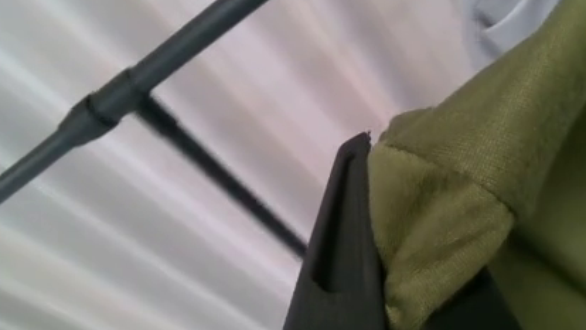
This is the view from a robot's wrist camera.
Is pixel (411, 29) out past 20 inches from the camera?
yes
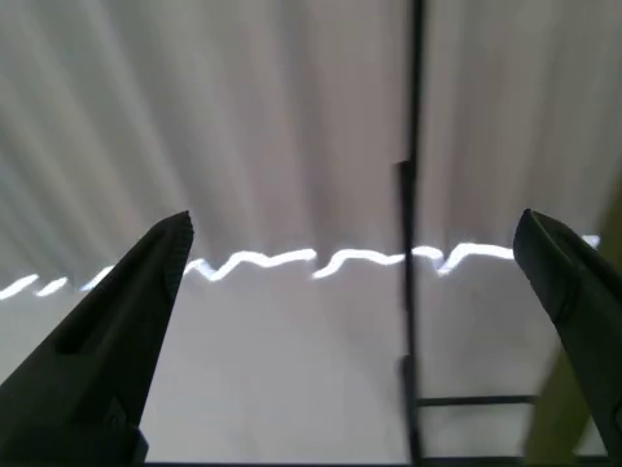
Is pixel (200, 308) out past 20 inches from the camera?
yes
